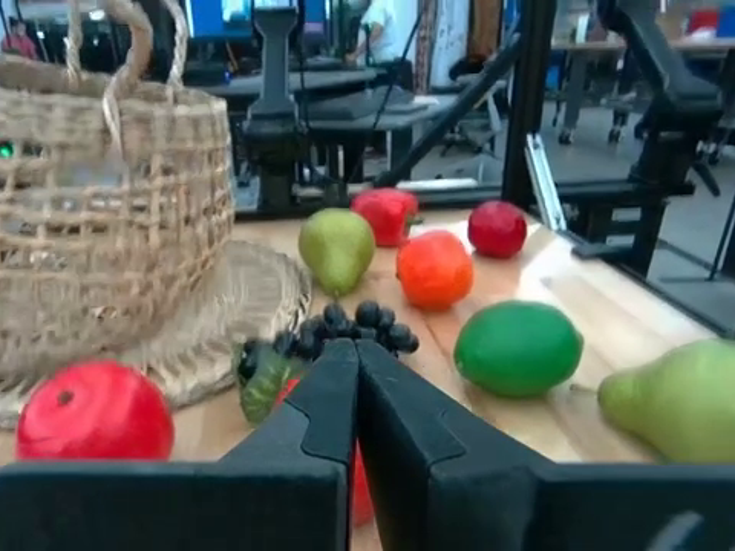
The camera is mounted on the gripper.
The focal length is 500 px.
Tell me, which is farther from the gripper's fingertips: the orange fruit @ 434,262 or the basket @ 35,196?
orange fruit

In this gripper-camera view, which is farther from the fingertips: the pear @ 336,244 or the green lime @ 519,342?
pear

